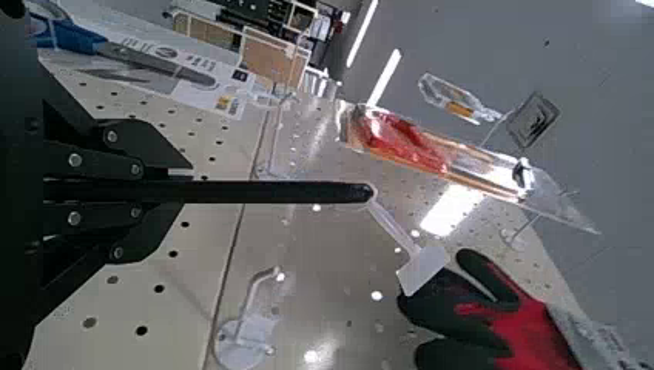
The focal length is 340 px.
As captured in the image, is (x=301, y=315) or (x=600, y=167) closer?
(x=301, y=315)

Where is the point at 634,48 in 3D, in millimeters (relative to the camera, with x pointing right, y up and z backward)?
(1419, 645, -1539)

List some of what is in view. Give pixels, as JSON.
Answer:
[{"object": "hook", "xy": [406, 248]}]

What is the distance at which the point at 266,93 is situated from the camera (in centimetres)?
28.8

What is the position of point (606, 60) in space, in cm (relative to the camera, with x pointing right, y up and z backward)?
(133.3, 60.7, -158.4)

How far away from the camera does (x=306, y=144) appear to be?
1.342 ft

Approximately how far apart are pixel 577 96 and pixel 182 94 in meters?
1.919

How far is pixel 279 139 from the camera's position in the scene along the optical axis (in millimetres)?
395

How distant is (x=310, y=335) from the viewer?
242 millimetres

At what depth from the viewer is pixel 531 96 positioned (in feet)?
5.850

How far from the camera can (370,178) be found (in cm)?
40.9

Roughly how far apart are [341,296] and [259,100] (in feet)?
0.579

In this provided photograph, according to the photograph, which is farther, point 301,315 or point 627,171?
point 627,171

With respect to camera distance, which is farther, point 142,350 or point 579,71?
point 579,71

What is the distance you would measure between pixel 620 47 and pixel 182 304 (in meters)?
2.130

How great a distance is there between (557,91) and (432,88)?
162.6cm

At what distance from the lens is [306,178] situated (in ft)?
1.192

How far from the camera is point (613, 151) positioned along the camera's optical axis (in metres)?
1.432
